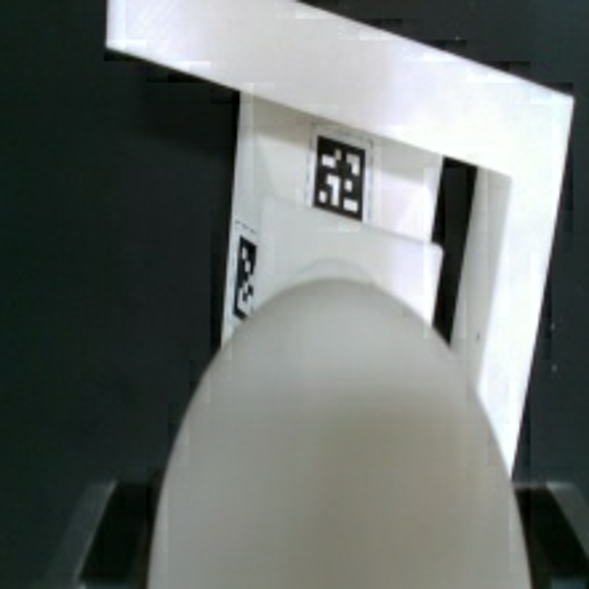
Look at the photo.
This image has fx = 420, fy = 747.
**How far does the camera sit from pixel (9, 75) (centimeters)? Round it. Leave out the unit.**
18

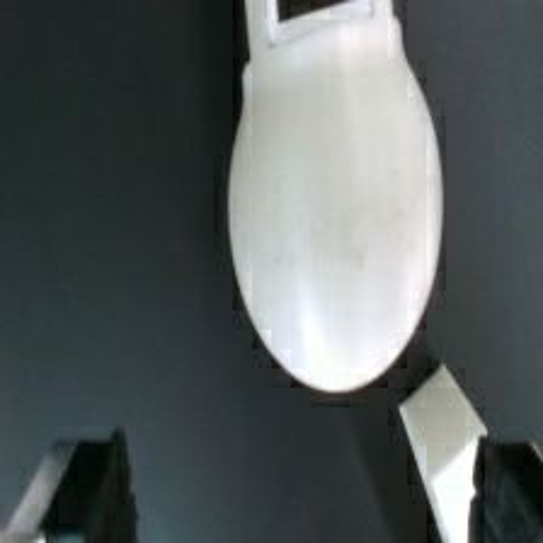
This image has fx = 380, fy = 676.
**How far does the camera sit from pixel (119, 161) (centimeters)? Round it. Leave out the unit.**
14

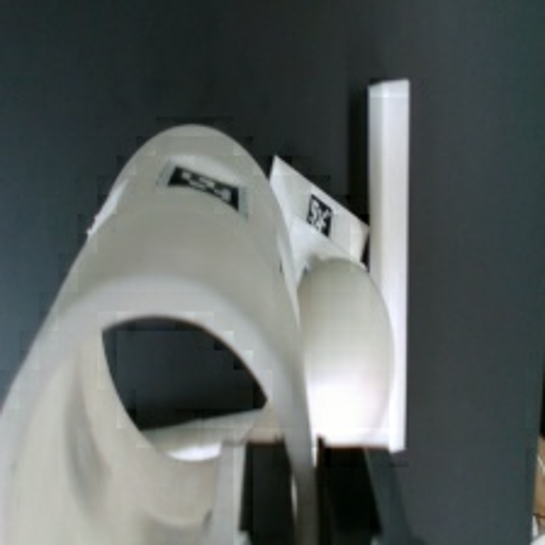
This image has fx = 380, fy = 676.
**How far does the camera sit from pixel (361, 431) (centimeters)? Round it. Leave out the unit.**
20

